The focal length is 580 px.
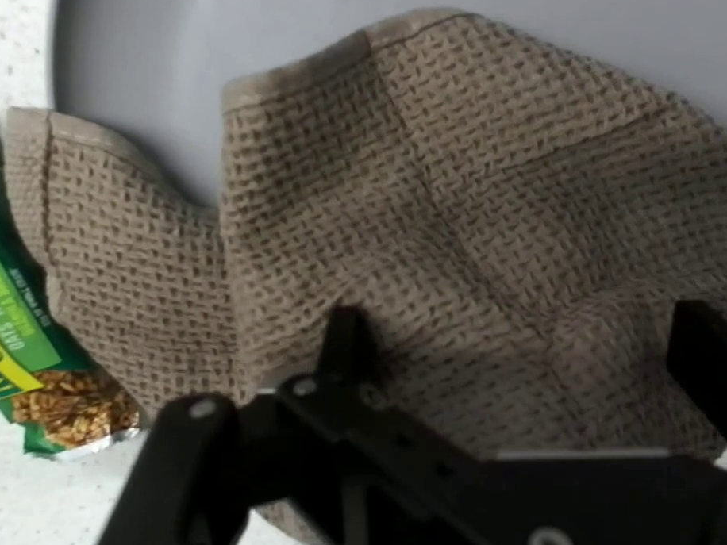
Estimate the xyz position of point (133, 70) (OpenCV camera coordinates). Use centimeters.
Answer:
(-7.5, -6.7, 19.6)

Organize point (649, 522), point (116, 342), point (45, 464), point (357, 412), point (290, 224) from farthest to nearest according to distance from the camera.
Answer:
point (45, 464), point (116, 342), point (290, 224), point (357, 412), point (649, 522)

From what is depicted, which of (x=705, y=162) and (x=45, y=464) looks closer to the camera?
(x=705, y=162)

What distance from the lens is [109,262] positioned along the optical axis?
0.635ft

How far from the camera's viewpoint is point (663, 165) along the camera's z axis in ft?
0.556

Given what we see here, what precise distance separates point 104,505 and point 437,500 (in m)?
0.252

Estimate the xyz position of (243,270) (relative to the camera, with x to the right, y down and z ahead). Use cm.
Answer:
(-3.4, -0.1, 16.7)

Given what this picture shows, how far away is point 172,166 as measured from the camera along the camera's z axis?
0.688ft

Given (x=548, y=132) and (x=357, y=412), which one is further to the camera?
(x=548, y=132)

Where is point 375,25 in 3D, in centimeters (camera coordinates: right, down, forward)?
(0.4, -7.2, 16.9)

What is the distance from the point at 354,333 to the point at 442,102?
77mm

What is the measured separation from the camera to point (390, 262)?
16.0 centimetres

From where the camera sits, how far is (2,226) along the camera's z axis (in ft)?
0.684

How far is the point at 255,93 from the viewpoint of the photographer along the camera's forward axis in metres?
0.150

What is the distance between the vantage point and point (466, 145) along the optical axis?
172 millimetres

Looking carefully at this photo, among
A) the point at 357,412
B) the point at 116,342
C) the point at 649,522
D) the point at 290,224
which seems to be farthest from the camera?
the point at 116,342

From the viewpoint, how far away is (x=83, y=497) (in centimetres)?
27.9

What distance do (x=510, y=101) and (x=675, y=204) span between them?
6.0 centimetres

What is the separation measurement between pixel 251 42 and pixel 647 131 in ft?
0.421

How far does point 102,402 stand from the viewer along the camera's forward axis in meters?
0.238

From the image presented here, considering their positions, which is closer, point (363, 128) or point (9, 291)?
point (363, 128)

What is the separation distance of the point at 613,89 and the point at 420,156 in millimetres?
61

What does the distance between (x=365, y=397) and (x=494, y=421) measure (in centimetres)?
5.6
